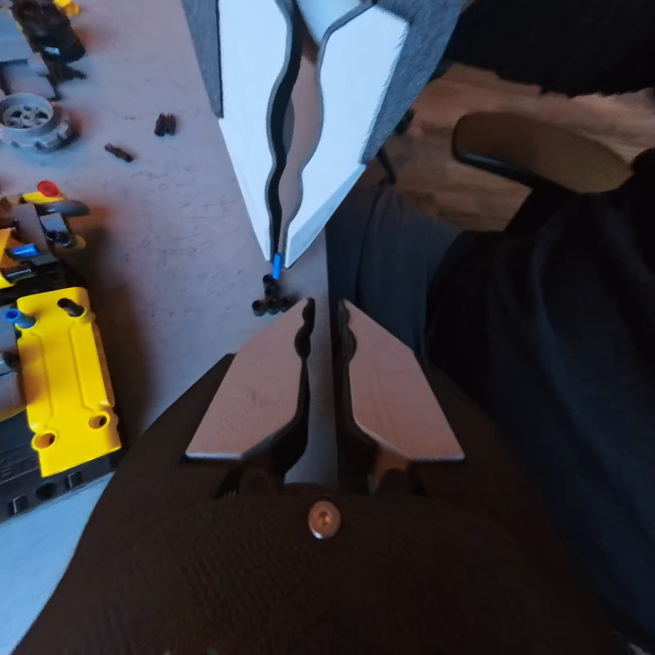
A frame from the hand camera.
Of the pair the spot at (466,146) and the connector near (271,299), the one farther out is the spot at (466,146).
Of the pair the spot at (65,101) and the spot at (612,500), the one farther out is the spot at (65,101).
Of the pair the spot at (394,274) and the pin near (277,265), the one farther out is the spot at (394,274).
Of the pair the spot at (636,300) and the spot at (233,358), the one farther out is the spot at (636,300).
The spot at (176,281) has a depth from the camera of 162 millimetres.
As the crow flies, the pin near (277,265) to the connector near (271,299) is 20 millimetres.
